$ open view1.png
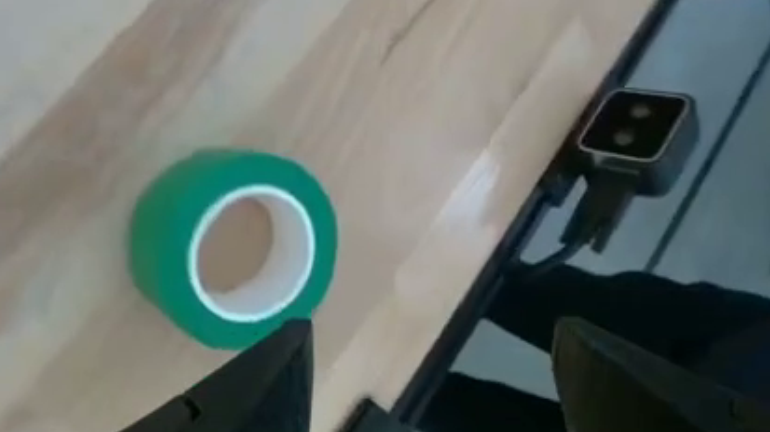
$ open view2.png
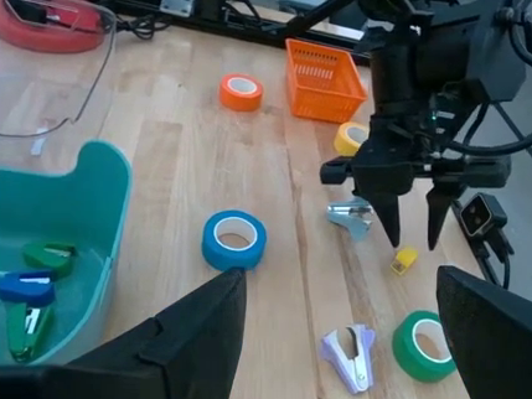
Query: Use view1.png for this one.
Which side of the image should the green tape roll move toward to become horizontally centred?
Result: right
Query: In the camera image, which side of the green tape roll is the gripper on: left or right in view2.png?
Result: left
